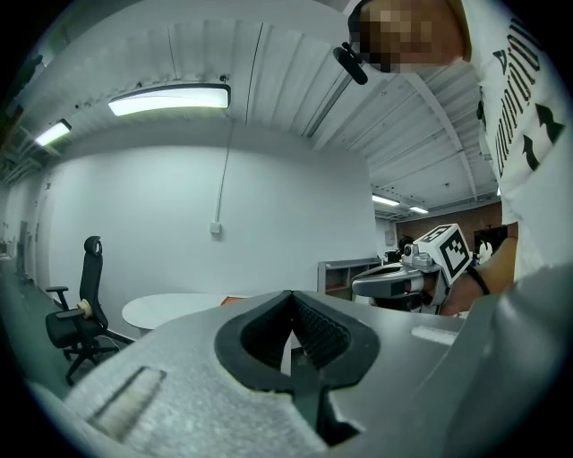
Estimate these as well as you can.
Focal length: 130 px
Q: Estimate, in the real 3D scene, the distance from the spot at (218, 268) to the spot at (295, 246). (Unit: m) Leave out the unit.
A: 0.75
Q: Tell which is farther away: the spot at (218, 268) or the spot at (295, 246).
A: spot at (295, 246)
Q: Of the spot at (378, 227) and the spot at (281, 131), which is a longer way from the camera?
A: spot at (378, 227)
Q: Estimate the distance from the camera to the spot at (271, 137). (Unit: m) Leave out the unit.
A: 1.40
